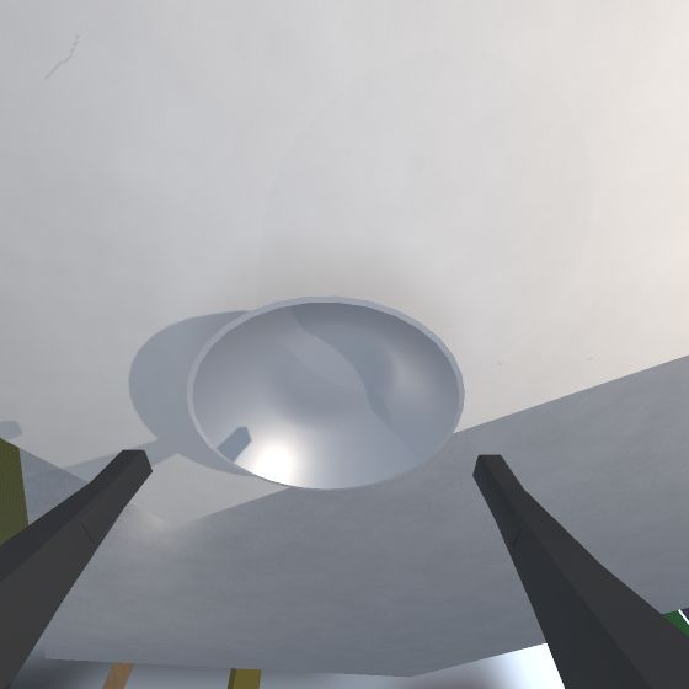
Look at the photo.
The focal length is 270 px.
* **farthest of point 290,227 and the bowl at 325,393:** The bowl at 325,393
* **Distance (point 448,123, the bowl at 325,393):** 7 inches
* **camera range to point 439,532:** 14 inches
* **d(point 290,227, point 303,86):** 2 inches
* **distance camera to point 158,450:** 9 inches
